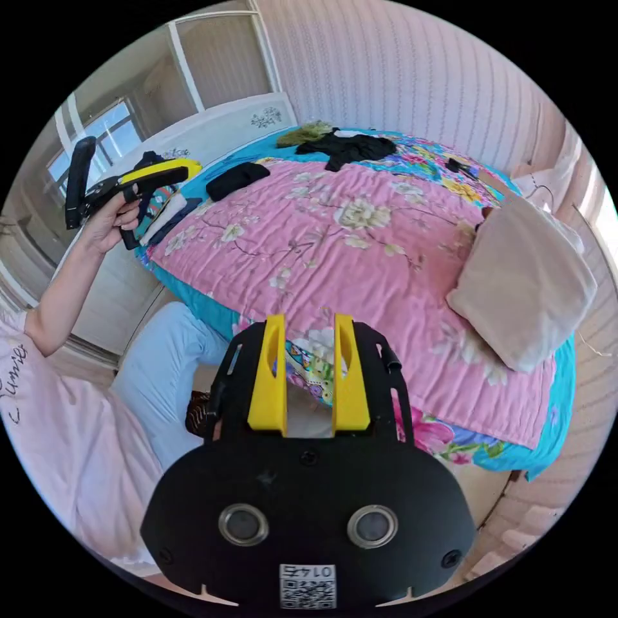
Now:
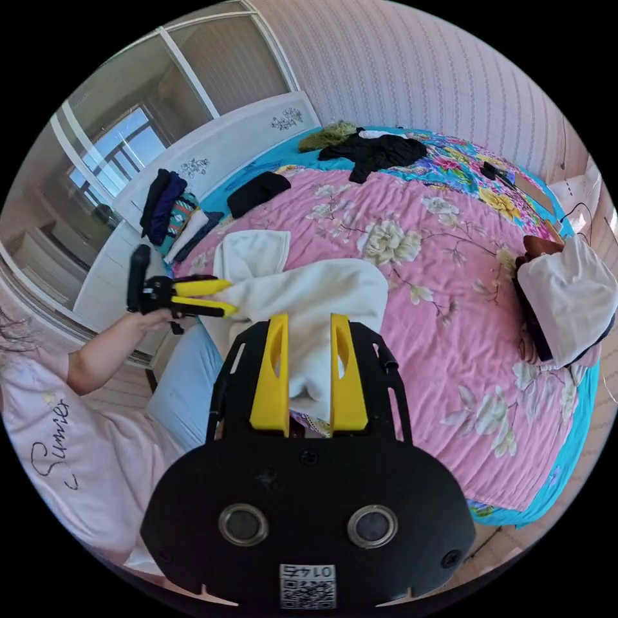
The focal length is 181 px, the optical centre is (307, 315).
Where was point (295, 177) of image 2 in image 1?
[274, 167]
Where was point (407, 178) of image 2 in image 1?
[377, 169]
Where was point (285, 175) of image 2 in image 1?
[264, 165]
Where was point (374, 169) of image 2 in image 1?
[348, 161]
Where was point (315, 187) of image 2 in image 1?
[293, 174]
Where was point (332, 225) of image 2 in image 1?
[310, 203]
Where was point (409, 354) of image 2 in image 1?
[388, 295]
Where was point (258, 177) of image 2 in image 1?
[237, 167]
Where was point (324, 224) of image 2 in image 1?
[303, 202]
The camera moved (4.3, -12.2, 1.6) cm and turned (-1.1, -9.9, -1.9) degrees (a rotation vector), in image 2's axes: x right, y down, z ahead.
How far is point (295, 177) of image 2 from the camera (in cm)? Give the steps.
Same point in image 1: (274, 167)
Lens distortion: too large to triangulate
Estimated depth ≈ 76.9 cm
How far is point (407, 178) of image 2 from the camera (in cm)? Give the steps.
Same point in image 1: (377, 169)
Lens distortion: too large to triangulate
Estimated depth ≈ 57.1 cm
